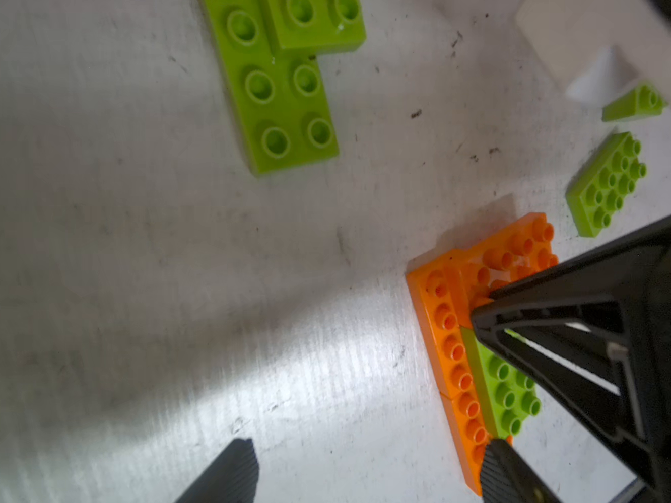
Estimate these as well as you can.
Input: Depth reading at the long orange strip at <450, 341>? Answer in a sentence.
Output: The long orange strip at <450, 341> has a depth from the camera of 0.156 m.
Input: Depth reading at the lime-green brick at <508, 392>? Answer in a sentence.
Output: The lime-green brick at <508, 392> has a depth from the camera of 0.165 m.
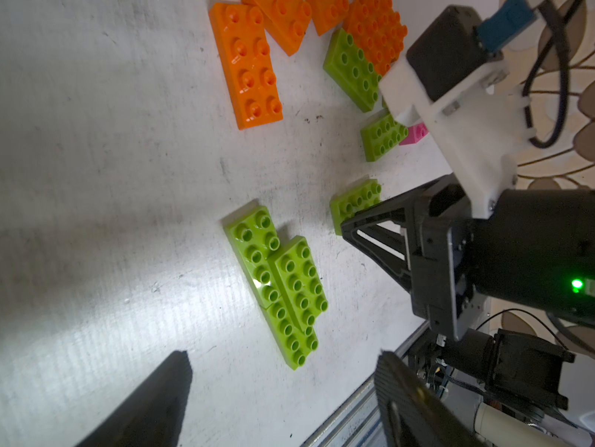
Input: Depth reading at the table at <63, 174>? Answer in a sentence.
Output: The table at <63, 174> has a depth from the camera of 0.107 m.
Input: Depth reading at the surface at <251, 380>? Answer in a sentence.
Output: The surface at <251, 380> has a depth from the camera of 0.188 m.
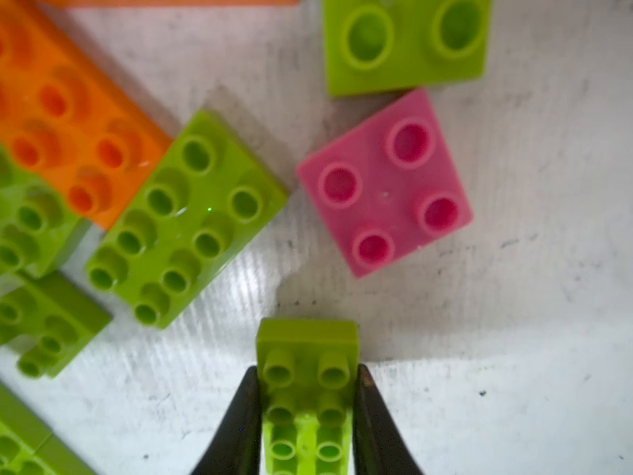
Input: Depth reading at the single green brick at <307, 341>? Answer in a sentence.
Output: The single green brick at <307, 341> has a depth from the camera of 0.085 m.
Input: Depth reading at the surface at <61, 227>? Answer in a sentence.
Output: The surface at <61, 227> has a depth from the camera of 0.078 m.
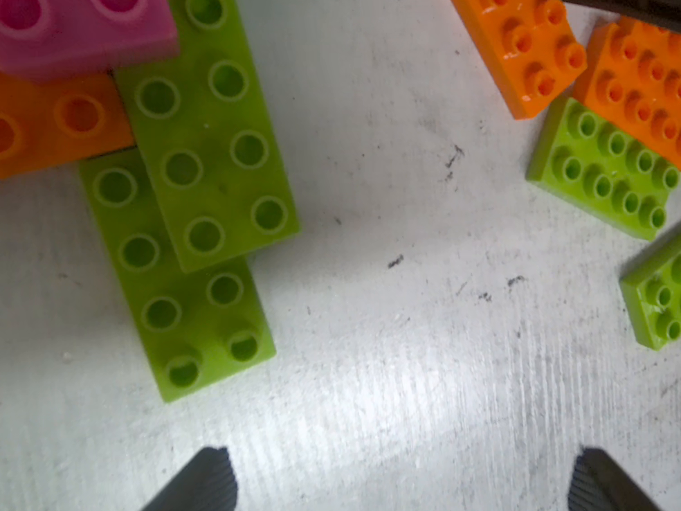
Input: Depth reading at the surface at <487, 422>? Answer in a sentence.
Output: The surface at <487, 422> has a depth from the camera of 0.179 m.
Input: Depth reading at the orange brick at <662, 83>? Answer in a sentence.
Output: The orange brick at <662, 83> has a depth from the camera of 0.166 m.
